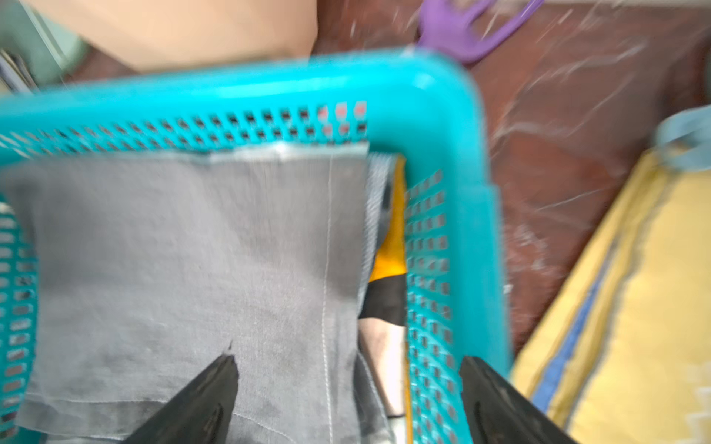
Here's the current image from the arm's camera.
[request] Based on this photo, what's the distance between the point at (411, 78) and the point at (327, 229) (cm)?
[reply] 9.2 centimetres
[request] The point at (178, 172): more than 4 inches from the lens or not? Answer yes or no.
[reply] Yes
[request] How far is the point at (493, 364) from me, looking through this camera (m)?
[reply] 0.102 metres
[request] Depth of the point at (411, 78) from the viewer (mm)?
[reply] 121 millimetres
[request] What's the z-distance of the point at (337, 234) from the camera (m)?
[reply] 0.163 metres
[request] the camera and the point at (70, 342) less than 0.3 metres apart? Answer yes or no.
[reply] Yes
